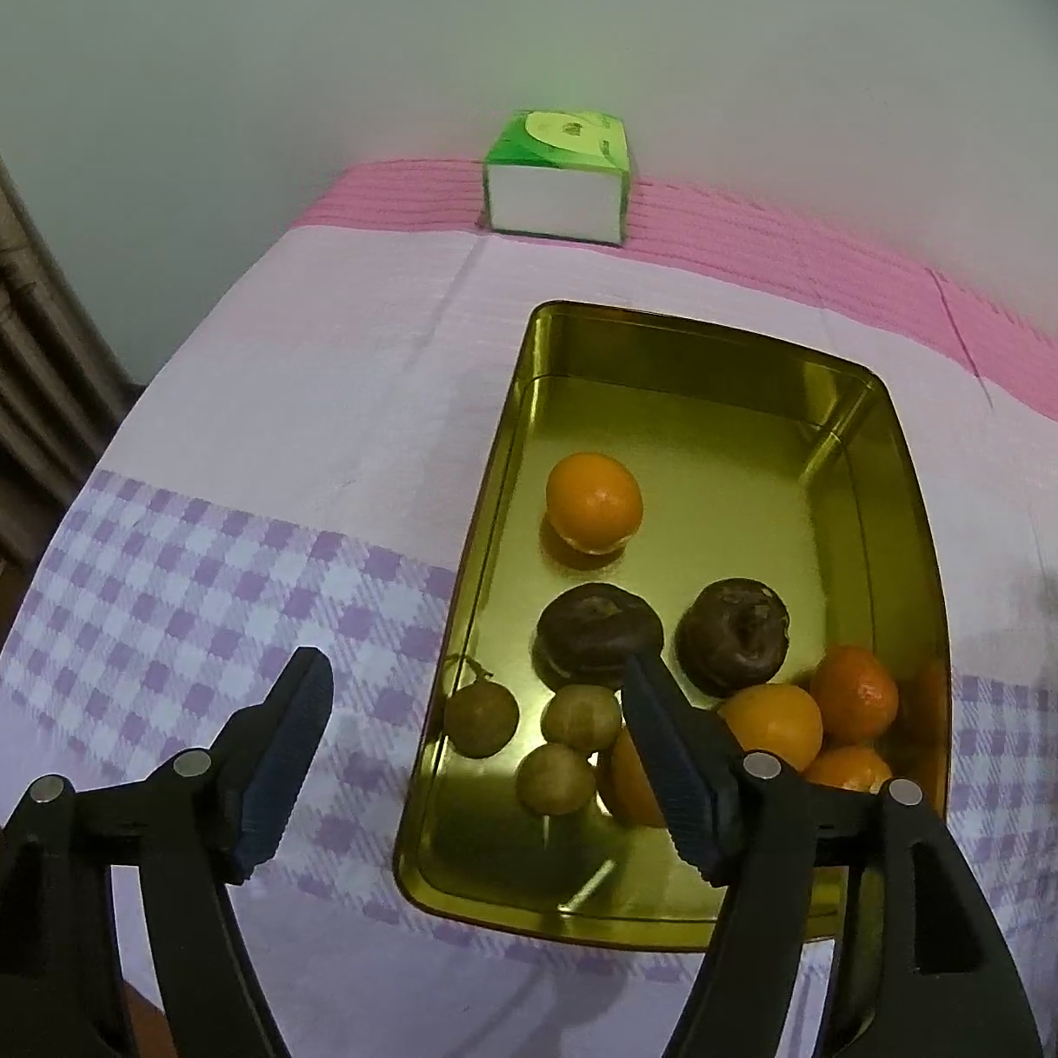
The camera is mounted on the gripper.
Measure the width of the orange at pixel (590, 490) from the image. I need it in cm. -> 3.6cm
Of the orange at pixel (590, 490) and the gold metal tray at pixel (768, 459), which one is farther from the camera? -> The gold metal tray
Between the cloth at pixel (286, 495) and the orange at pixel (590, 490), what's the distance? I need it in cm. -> 13.4cm
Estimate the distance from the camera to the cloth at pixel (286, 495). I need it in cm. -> 23.3cm
